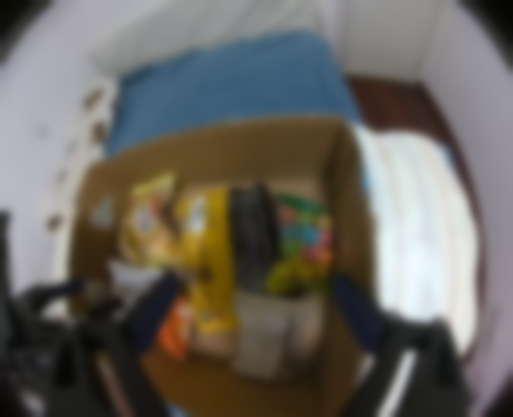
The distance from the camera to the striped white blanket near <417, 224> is 6.7 inches.
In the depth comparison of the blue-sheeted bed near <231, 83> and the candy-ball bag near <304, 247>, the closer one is the candy-ball bag.
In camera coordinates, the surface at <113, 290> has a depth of 7.7 inches.
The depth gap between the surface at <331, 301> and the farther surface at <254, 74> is 22.5 inches.
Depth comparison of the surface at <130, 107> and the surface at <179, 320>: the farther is the surface at <130, 107>.
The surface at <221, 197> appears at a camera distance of 8.2 inches.
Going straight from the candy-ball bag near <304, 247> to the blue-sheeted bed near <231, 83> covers 35.5 inches.
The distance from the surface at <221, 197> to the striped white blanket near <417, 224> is 8.9 inches.
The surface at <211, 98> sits 30.7 inches from the camera.
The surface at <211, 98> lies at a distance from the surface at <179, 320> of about 35.2 inches.
